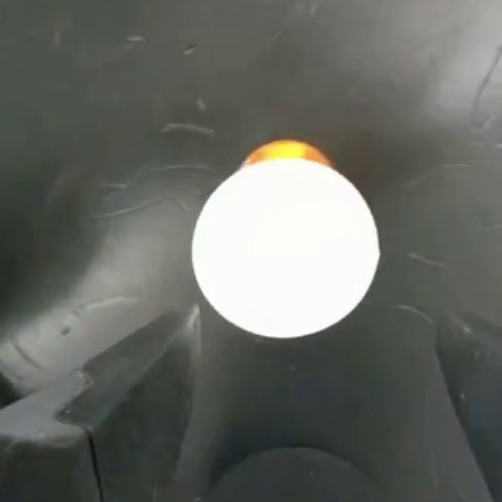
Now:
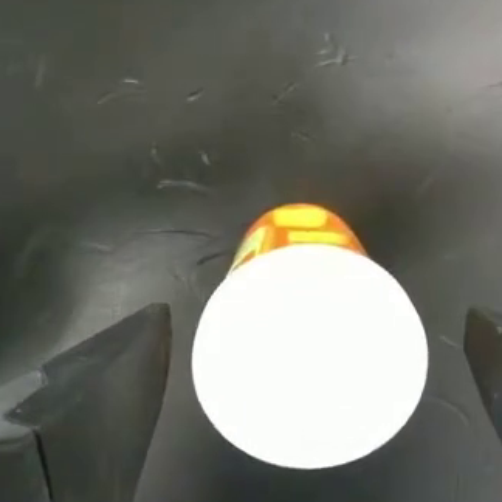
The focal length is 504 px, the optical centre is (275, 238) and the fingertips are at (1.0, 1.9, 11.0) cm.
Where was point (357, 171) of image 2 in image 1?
[334, 110]
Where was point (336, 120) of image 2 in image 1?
[315, 65]
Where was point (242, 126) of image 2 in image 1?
[233, 74]
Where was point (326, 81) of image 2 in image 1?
[304, 30]
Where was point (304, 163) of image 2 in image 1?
[289, 105]
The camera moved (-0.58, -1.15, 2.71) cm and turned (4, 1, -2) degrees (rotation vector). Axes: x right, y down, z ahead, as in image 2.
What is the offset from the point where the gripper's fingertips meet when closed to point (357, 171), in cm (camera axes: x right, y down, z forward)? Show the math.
Match in image 1: (334, 110)
Lens distortion: small
Without the rotation = (334, 110) rotated by (-4, -1, 2) degrees = (328, 149)
Parallax in x = 328 - 357 = -29 px
Pixels from centre = 328 - 275 = 53 px
Depth = (focal length * move right - pixels from centre * move ahead) / parallax = (504 * (-0.58) - 53 * 2.71) / (-29) = (-292.32 - 143.63) / (-29) = -435.95 / (-29) = 15.0 cm
Right of the camera = (x - centre x) * depth / focal length = (357 - 275) * 15.0 / 504 = 2.4 cm
Down from the camera = (y - centre y) * depth / focal length = (171 - 238) * 15.0 / 504 = -2.0 cm
From the fingertips = (right, down, depth) - fingertips = (2.4, -2.0, 15.0) - (1.0, 1.9, 11.0) = (1.4, -3.9, 4.0) cm
Would the fingertips close on that exact spot? no
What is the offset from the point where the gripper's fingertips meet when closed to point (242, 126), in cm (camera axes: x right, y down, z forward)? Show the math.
Match in image 1: (233, 74)
Lens distortion: small
Without the rotation = (233, 74) rotated by (-4, -1, 2) degrees = (230, 110)
Parallax in y = 110 - 126 = -16 px
Pixels from centre = 110 - 238 = -128 px
Depth = (focal length * move down - pixels from centre * move ahead) / parallax = (504 * (-1.15) - (-128) * 2.71) / (-16) = (-579.6 - (-346.88)) / (-16) = -232.72 / (-16) = 14.5 cm
Right of the camera = (x - centre x) * depth / focal length = (242 - 275) * 14.5 / 504 = -0.9 cm
Down from the camera = (y - centre y) * depth / focal length = (126 - 238) * 14.5 / 504 = -3.2 cm
From the fingertips = (right, down, depth) - fingertips = (-0.9, -3.2, 14.5) - (1.0, 1.9, 11.0) = (-1.9, -5.1, 3.5) cm
Would the fingertips close on that exact spot? no
